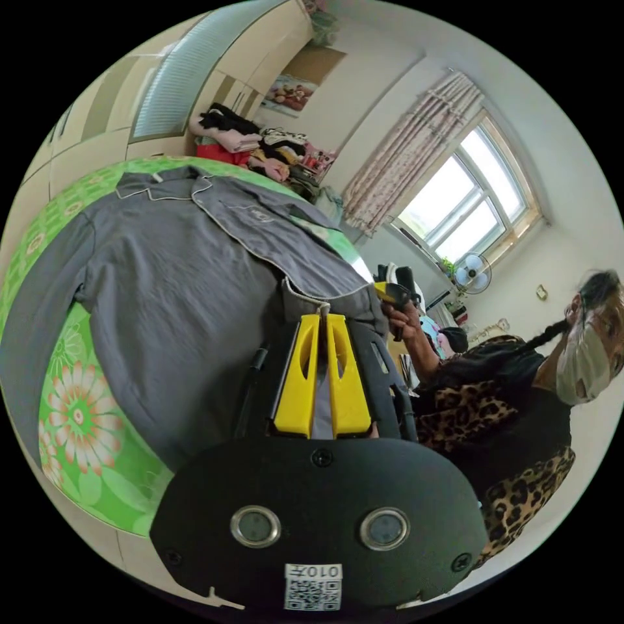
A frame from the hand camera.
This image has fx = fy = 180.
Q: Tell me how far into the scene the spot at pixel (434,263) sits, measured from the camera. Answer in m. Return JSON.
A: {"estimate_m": 2.06}
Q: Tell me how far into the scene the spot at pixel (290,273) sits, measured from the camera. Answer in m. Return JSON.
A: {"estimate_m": 0.35}
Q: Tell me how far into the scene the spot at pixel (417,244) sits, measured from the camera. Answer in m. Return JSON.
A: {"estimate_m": 2.02}
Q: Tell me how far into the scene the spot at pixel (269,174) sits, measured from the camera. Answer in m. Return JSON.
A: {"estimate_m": 1.29}
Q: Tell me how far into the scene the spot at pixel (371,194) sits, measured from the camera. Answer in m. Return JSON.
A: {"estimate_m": 1.53}
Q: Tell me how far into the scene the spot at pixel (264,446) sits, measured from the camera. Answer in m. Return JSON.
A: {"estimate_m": 0.05}
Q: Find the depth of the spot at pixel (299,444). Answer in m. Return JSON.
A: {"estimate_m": 0.05}
